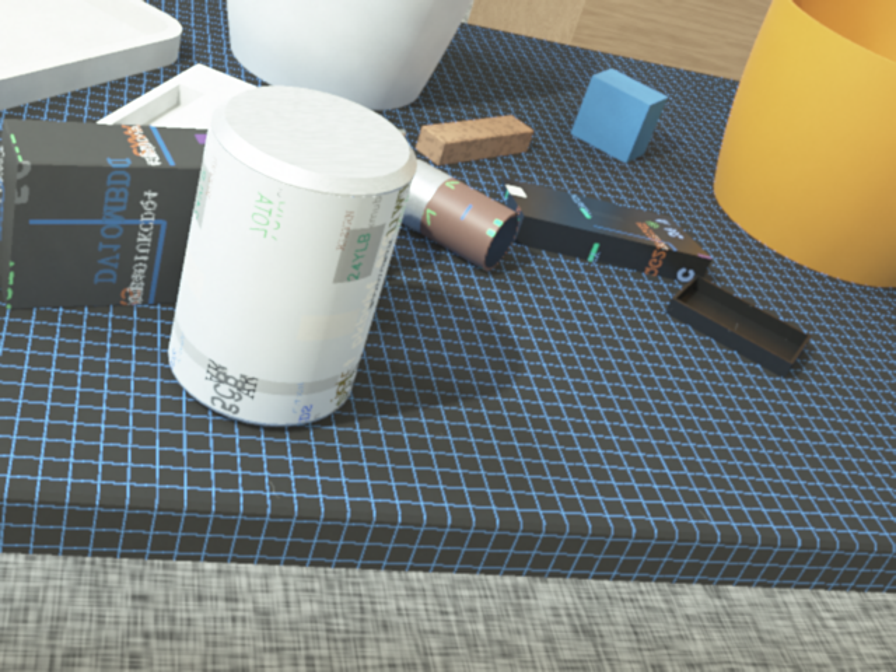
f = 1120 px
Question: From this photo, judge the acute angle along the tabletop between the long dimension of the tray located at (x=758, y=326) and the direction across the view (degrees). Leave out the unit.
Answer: 32

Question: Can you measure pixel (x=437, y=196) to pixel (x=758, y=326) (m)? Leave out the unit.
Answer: 0.188

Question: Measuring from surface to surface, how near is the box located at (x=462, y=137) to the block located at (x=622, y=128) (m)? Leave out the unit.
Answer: 0.060

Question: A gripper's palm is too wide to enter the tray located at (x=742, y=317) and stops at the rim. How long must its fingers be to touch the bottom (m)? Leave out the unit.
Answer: 0.008

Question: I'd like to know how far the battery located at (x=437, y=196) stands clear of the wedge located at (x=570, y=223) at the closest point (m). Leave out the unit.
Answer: 0.018

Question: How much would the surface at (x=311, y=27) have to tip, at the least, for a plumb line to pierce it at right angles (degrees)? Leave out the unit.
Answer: 78

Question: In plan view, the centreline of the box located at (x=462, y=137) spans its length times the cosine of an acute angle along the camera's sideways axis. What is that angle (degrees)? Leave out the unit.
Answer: 42

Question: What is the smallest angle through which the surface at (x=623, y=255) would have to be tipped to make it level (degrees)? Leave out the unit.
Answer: 90

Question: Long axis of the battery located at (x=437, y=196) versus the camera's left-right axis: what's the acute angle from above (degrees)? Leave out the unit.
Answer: 32

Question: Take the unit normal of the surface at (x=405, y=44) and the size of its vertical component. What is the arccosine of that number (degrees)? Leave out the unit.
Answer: 78

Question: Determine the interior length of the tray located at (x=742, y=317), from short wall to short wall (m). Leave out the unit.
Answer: 0.066

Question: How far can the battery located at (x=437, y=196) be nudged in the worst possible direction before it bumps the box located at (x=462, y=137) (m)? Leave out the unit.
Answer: 0.058

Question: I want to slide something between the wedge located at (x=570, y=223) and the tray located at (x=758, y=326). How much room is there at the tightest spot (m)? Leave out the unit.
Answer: 0.006

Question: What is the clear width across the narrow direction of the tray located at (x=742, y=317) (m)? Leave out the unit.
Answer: 0.036

